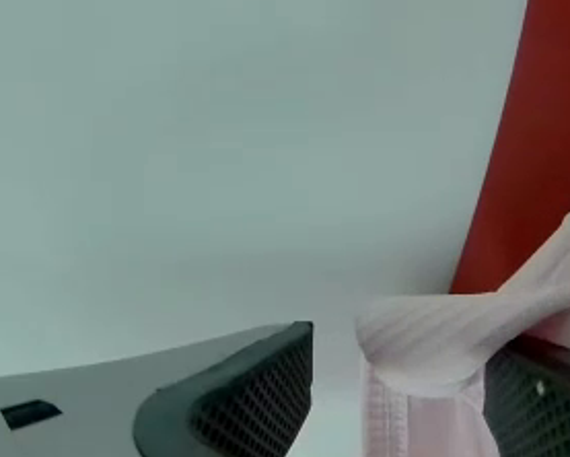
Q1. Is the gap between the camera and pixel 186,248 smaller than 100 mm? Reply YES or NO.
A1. NO

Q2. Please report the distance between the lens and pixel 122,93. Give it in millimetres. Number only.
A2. 172

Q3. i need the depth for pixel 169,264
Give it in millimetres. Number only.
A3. 244

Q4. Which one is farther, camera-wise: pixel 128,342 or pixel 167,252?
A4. pixel 128,342

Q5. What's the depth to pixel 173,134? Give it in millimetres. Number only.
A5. 182

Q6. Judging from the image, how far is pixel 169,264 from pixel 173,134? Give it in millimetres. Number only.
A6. 103

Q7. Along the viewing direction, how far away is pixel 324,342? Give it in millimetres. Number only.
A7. 282

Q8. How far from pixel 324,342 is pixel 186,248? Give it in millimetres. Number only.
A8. 145

